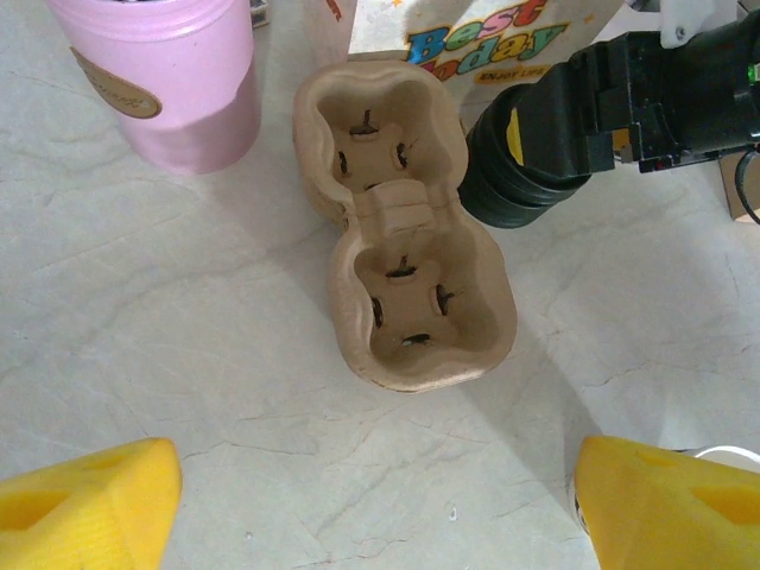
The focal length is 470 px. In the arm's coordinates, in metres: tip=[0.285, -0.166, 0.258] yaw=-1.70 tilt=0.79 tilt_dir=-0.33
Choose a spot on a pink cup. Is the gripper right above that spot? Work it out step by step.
Pink cup: at (179, 71)
Going straight down, the gripper lands at: (304, 446)
Offset right in the image ≈ -0.083 m
Offset up in the image ≈ 0.196 m
Image right, in the arm's axes = (cos(yaw), sin(yaw)) = (cos(-1.70), sin(-1.70)) = (-0.129, -0.992)
Image up, in the arm's axes = (-sin(yaw), cos(yaw)) = (0.992, -0.129)
Move = offset right · image right + offset up · image up = -0.083 · (-0.129, -0.992) + 0.196 · (0.992, -0.129) = (0.205, 0.057) m
Goal = tip + move = (0.285, -0.166) + (0.205, 0.057) = (0.490, -0.109) m
Distance to move = √(0.205² + 0.057²) = 0.213 m
Lined up (within 0.02 m)? 0.213 ≥ 0.02, so no
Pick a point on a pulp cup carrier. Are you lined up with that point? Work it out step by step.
Pulp cup carrier: at (404, 286)
Going straight down, the gripper lands at: (304, 446)
Offset right in the image ≈ 0.061 m
Offset up in the image ≈ 0.104 m
Image right, in the arm's axes = (cos(yaw), sin(yaw)) = (cos(-1.70), sin(-1.70)) = (-0.129, -0.992)
Image up, in the arm's axes = (-sin(yaw), cos(yaw)) = (0.992, -0.129)
Move = offset right · image right + offset up · image up = 0.061 · (-0.129, -0.992) + 0.104 · (0.992, -0.129) = (0.095, -0.074) m
Goal = tip + move = (0.285, -0.166) + (0.095, -0.074) = (0.380, -0.240) m
Distance to move = √(0.095² + (-0.074)²) = 0.120 m
Lined up (within 0.02 m)? 0.120 ≥ 0.02, so no
